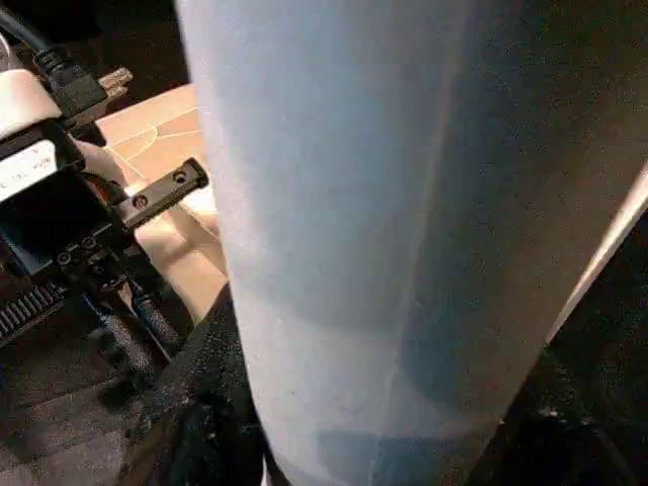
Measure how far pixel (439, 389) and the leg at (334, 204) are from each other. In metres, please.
0.032 m or so.
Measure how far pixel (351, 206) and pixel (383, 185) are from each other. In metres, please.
0.004 m or so.
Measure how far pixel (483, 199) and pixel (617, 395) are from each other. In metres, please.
0.177 m or so.
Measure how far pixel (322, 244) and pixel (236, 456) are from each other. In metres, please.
0.050 m or so.
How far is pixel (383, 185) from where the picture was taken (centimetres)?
I'd say 4.1 cm.
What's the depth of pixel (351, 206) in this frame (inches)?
Roughly 1.7 in from the viewpoint.
